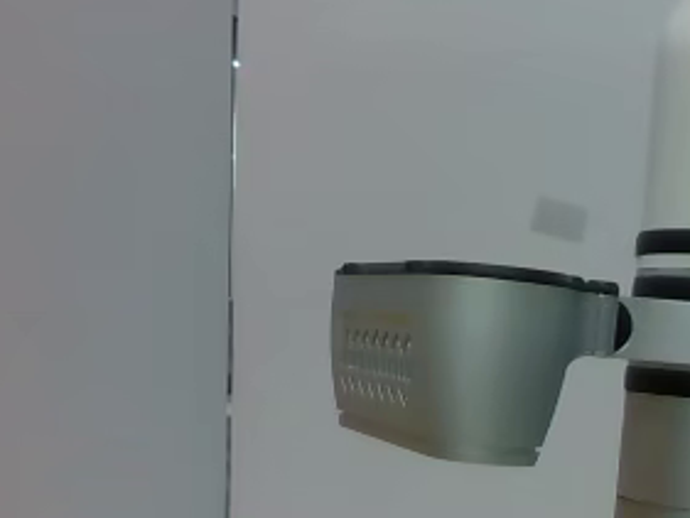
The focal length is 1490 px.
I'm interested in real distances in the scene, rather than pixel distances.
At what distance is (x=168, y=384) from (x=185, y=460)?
0.050m

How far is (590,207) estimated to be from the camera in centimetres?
84.2

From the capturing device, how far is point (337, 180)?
0.890m

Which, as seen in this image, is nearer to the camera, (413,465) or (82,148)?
(82,148)

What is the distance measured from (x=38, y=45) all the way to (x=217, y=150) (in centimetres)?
18.1

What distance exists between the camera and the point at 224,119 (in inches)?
35.54

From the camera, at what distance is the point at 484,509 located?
0.858 m

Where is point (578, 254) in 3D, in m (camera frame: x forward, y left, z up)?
(0.843, -0.132, 0.003)

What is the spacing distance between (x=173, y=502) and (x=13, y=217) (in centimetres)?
21.8

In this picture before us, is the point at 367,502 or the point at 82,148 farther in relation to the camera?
the point at 367,502

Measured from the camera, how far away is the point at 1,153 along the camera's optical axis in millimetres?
703

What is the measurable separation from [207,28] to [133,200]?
0.423ft

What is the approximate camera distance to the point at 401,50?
87.7 cm

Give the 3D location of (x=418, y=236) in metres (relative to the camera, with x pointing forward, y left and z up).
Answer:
(0.874, -0.043, 0.013)

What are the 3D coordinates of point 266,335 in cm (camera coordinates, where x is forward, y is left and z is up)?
(90.4, 4.7, -4.6)

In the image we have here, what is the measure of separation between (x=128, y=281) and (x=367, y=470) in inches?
7.36

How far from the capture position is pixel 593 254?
840 mm

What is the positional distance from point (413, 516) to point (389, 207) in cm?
18.3

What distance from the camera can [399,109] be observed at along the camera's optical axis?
2.880ft

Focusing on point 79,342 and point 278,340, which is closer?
point 79,342

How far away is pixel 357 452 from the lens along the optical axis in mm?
884
